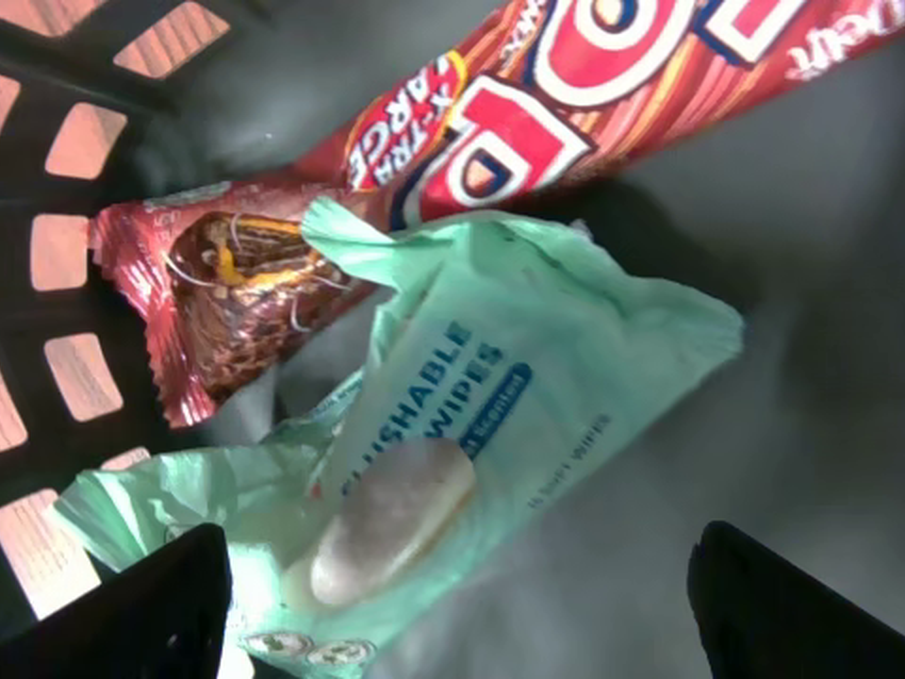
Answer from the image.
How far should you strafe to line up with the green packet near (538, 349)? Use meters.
Right by 0.014 meters
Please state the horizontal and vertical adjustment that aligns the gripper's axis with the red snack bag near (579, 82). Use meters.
Right by 0.021 meters / up by 0.066 meters
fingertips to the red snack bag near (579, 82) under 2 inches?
No
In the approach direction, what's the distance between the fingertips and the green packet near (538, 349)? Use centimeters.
About 1.9 centimeters
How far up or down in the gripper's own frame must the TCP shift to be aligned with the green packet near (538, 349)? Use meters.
Up by 0.027 meters
